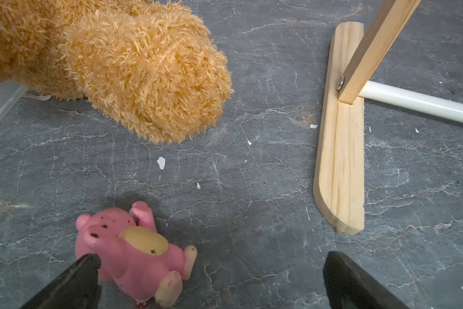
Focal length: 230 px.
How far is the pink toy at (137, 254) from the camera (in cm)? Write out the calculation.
True size ≈ 5.8 cm
Edges: (94, 215), (180, 293)
Size in the image = √((180 − 94)² + (293 − 215)²) = 116 px
Distance = focal length × true size ÷ size in the image = 230 × 5.8 ÷ 116 = 11.5 cm
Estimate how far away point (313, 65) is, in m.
0.242
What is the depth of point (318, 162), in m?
0.173
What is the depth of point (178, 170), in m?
0.176
